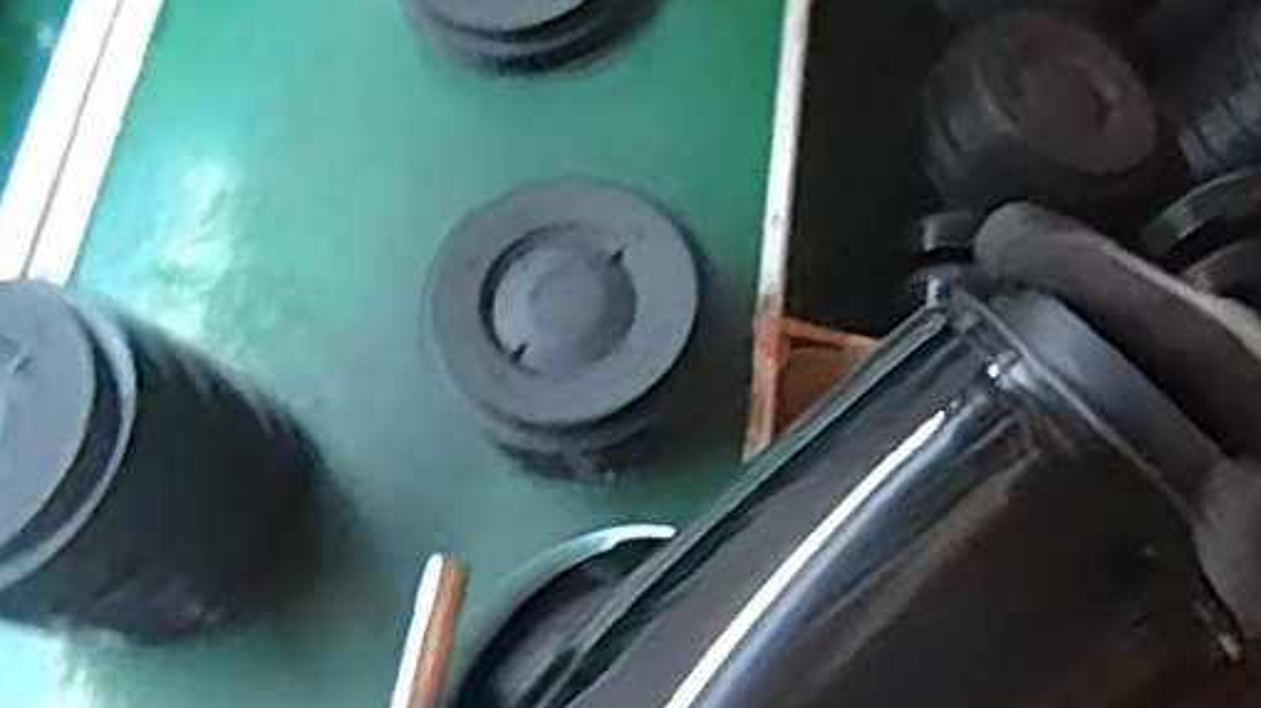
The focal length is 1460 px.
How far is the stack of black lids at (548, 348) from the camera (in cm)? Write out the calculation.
Opposite edges: (565, 177), (565, 480)
True span: about 12.9 cm
Span in pixels = 480 - 177 = 303 px
Distance from the camera = focal length * true span / span in pixels = 1460 * 12.9 / 303 = 62.2 cm
